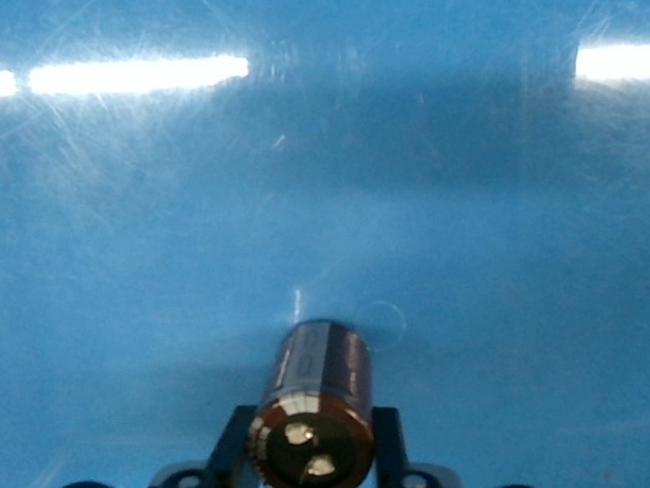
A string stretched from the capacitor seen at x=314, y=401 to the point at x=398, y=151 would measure 0.075 m.
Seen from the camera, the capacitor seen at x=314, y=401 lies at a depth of 0.130 m.
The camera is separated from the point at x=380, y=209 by 0.166 m.
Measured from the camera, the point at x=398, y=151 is 0.162 m away.
